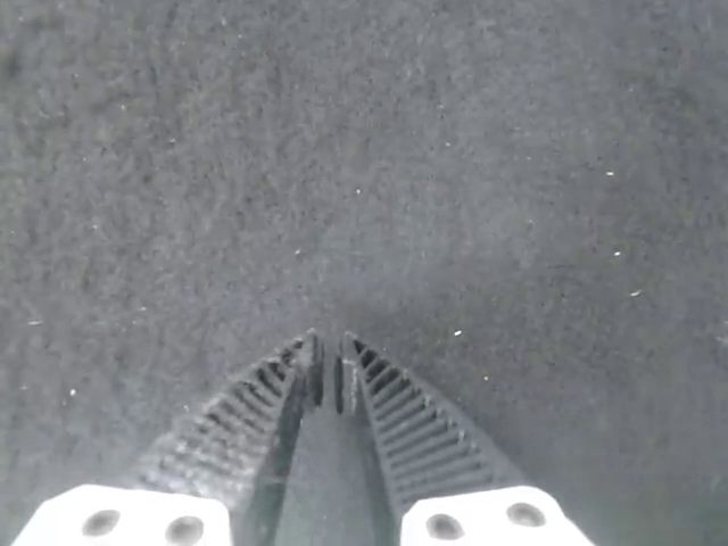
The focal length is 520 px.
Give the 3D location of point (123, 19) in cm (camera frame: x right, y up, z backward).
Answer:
(-6.8, 7.2, -15.1)

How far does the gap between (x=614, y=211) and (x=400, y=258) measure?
6.8 cm

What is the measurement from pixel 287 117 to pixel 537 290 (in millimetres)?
91

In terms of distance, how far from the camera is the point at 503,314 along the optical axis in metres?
0.15

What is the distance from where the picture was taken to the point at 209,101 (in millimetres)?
151

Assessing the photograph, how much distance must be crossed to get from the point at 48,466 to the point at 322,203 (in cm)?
10.5

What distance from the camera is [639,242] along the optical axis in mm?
158

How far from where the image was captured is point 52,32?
0.494ft

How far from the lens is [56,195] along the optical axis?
14.8cm

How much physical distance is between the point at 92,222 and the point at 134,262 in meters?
0.02

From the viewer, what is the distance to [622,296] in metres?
0.16

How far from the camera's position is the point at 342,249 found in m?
0.15

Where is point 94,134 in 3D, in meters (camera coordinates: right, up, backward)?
(-0.075, 0.038, -0.149)

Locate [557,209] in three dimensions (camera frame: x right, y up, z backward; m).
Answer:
(0.061, 0.017, -0.157)

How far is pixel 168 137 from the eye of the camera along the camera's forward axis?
0.491 feet

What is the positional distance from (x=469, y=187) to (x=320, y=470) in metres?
0.09

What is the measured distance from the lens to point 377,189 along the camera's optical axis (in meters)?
0.15

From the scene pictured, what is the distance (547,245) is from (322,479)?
9.4 cm
